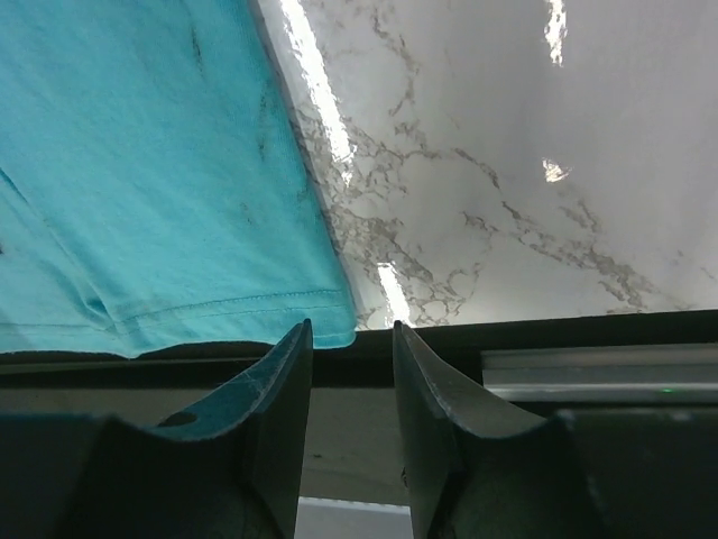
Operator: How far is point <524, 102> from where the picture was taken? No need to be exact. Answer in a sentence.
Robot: The camera is 110 mm from point <524, 102>.
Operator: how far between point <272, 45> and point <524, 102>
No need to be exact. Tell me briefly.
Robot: Around 67 mm.
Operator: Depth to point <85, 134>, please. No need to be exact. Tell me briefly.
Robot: Roughly 140 mm from the viewpoint.
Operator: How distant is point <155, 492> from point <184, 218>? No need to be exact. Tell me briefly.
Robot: Straight line: 126 mm.
